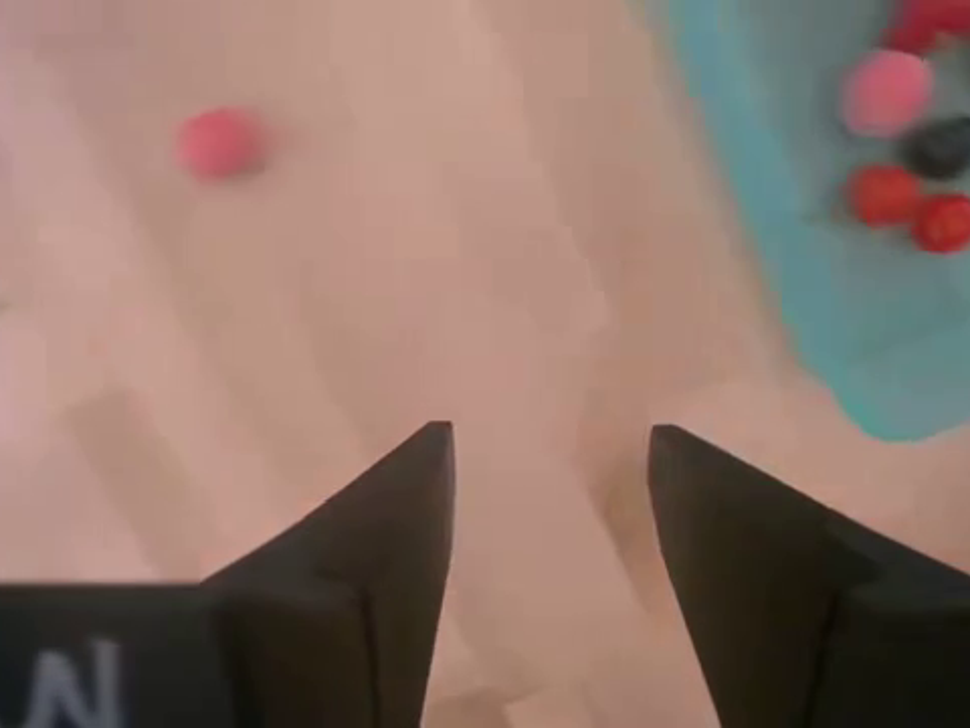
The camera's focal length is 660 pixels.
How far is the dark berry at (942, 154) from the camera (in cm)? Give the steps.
True span ≈ 2.3 cm
Edge pixels: (938, 120), (946, 178)
Span in pixels = √((946 − 938)² + (178 − 120)²) = 59 px
Depth = focal length × true span / span in pixels = 660 × 2.3 / 59 = 25.7 cm
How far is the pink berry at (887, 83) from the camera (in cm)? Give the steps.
True span ≈ 3.3 cm
Edge pixels: (887, 51), (887, 136)
Span in pixels = 136 − 51 = 85 px
Depth = focal length × true span / span in pixels = 660 × 3.3 / 85 = 25.6 cm
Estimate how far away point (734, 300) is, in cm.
29.7
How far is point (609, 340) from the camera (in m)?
0.305
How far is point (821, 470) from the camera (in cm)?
31.1
